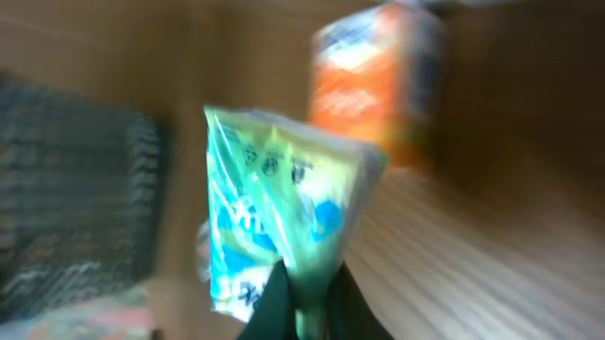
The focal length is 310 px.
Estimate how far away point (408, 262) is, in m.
0.150
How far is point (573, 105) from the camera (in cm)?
10.1
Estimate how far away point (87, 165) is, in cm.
46.3
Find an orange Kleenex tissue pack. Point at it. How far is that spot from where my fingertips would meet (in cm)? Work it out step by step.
Where the fingertips would meet: at (299, 281), depth: about 9.5 cm
Orange Kleenex tissue pack: at (379, 47), depth: about 13.5 cm
Forward = object depth - fingertip depth = 13.5 - 9.5 = 4.0 cm
Right of the fingertips: about 3.6 cm
Down from the fingertips: about -8.9 cm
Distance = sqrt(forward^2 + right^2 + down^2) = sqrt(4.0^2 + 3.6^2 + (-8.9)^2) = 10.4 cm
